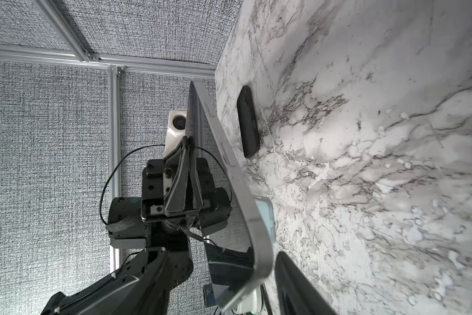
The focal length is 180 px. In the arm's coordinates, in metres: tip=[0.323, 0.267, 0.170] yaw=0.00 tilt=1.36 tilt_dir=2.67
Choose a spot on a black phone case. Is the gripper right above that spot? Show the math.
Black phone case: pixel (244, 103)
Spot straight below the gripper: (429, 231)
Offset right in the picture ≈ -0.313 m
Offset up in the picture ≈ 0.169 m
Picture right, in the arm's axes = (cos(yaw), sin(yaw)) = (cos(0.00), sin(0.00)) = (1.000, 0.000)
Picture up, in the arm's axes = (-sin(yaw), cos(yaw)) = (0.000, 1.000)
Move = offset right × picture right + offset up × picture up = -0.313 × (1.000, 0.000) + 0.169 × (0.000, 1.000) = (-0.313, 0.169) m
Goal = tip + move = (0.323, 0.267) + (-0.313, 0.169) = (0.010, 0.436) m
Distance to move = √((-0.313)² + 0.169²) = 0.356 m
Lined up (within 0.02 m)? 0.356 ≥ 0.02, so no
